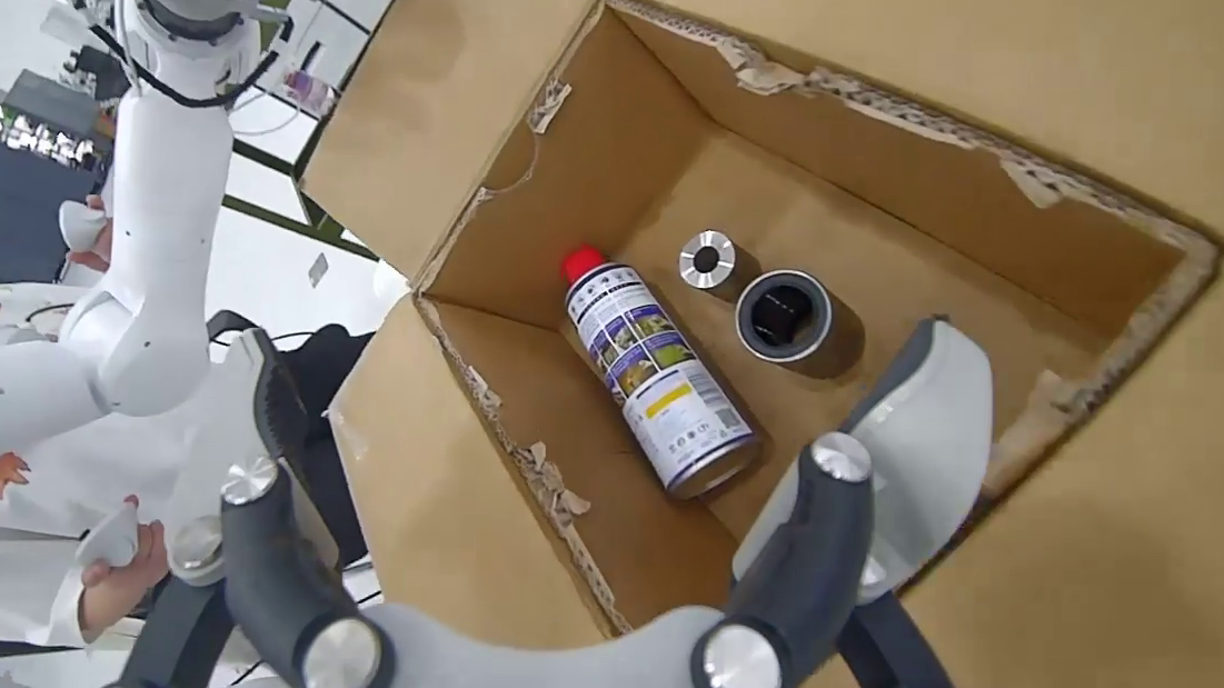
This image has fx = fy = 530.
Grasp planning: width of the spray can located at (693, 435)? roughly 5.9 centimeters
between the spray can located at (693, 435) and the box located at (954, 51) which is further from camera the spray can
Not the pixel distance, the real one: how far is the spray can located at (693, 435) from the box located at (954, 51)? roughly 21.9 centimeters
